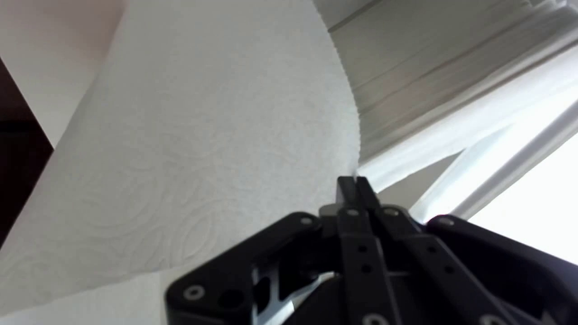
Work out which of the point at (32, 182) and the point at (438, 98) is closer to the camera.

point at (438, 98)

Can you tell how far the point at (428, 90) is from the camera? Use m. Number only.

0.313

What is the direct line distance between the point at (483, 26) and the point at (438, 98)? Use m. Number only.

0.084

Okay, the point at (412, 89) versus the point at (259, 245): which one's closer to the camera?

point at (259, 245)

Estimate depth: the point at (471, 112). Use m. Number only.

0.299

The point at (483, 26) is how far from the camera? Use m. Number only.

0.314

Judging from the image, how far is the point at (471, 112) from the point at (259, 245)? Use m. Number only.

0.270

